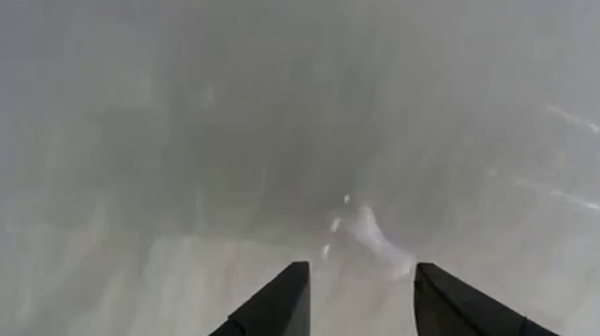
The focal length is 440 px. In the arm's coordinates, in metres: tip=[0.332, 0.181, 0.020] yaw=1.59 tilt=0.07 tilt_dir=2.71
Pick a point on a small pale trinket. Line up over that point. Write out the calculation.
Small pale trinket: at (361, 227)
Where the gripper would land: (365, 258)
Gap right in the image ≈ -0.002 m
Gap up in the image ≈ 0.009 m
Image right, in the arm's axes = (cos(yaw), sin(yaw)) = (cos(1.59), sin(1.59)) = (-0.019, 1.000)
Image up, in the arm's axes = (-sin(yaw), cos(yaw)) = (-1.000, -0.019)
Move = gap right × image right + gap up × image up = -0.002 × (-0.019, 1.000) + 0.009 × (-1.000, -0.019) = (-0.009, -0.002) m
Target = tip + move = (0.332, 0.181) + (-0.009, -0.002) = (0.323, 0.179) m
Distance to move = √((-0.009)² + (-0.002)²) = 0.009 m
Lined up already (within 0.02 m)? 0.009 < 0.02, so yes
